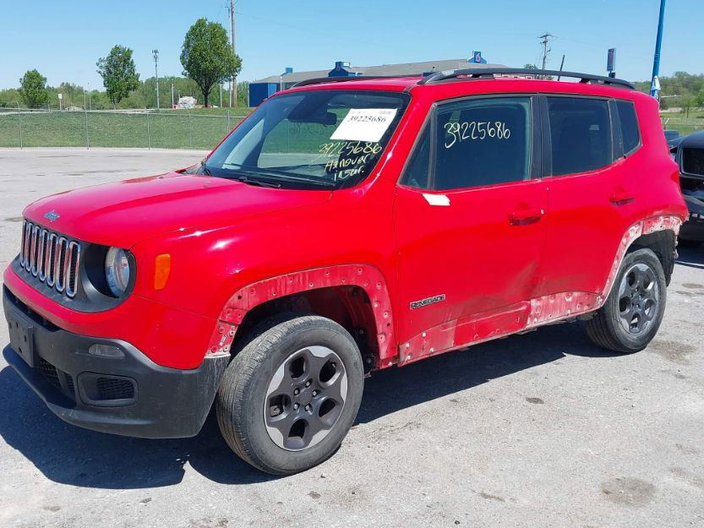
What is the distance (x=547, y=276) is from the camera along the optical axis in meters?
4.59

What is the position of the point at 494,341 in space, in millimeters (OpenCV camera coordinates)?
(1140, 622, 5867)

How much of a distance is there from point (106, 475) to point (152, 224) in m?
1.30

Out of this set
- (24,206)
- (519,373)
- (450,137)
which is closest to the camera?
(450,137)

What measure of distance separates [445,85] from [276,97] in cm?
137

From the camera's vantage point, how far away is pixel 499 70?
4.44 metres

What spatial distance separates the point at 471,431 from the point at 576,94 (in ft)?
7.67

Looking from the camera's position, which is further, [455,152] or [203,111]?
[203,111]

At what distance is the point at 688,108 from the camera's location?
45.9 metres

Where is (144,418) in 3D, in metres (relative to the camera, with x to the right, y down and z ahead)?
(-0.91, 0.68, 3.17)

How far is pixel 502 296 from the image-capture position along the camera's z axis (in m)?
4.34

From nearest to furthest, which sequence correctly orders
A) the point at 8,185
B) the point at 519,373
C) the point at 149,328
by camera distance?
the point at 149,328, the point at 519,373, the point at 8,185

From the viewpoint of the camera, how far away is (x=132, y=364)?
3094 mm

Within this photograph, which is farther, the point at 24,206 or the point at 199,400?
the point at 24,206

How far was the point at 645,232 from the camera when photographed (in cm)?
525

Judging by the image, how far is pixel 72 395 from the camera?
3.31 metres

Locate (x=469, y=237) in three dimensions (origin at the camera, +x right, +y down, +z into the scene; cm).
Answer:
(65, -14, 406)

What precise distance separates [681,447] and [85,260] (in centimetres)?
329

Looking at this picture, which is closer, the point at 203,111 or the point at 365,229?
the point at 365,229

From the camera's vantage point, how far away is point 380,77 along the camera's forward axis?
470 cm

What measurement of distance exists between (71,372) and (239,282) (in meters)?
0.86

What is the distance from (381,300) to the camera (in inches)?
146

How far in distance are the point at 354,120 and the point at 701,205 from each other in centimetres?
614
